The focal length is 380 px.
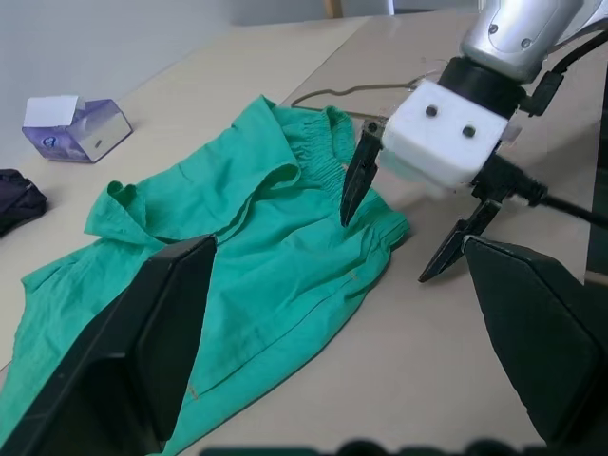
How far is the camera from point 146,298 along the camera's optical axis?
0.067 metres

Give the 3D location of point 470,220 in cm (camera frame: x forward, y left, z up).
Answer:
(22.4, -10.3, 0.4)

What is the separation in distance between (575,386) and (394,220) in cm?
24.2

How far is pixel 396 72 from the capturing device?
20.59 inches

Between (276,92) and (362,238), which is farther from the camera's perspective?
(276,92)

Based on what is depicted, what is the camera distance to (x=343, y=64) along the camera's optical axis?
58.9cm

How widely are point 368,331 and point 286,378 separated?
0.062 meters

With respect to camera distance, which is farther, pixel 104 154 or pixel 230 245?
pixel 104 154

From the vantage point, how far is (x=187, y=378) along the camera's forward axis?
3.12 inches

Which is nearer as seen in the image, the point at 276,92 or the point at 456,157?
the point at 456,157

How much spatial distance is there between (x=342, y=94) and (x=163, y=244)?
319 mm

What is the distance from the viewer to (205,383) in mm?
244

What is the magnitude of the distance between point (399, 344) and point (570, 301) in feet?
0.608

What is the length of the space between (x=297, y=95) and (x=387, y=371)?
0.426m

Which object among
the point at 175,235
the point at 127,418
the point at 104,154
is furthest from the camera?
the point at 104,154

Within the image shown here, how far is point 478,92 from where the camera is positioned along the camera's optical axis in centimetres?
19.0

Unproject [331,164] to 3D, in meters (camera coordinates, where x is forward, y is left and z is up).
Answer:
(0.369, -0.029, 0.062)

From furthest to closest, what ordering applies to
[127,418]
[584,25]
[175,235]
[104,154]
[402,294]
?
[104,154], [175,235], [402,294], [584,25], [127,418]

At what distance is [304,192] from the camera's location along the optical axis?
1.181 feet

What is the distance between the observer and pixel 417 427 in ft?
0.665

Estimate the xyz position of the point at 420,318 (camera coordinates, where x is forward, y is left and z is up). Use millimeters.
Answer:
(248, -80, -61)

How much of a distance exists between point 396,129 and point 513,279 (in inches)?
5.33

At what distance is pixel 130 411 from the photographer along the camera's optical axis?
6.3 cm
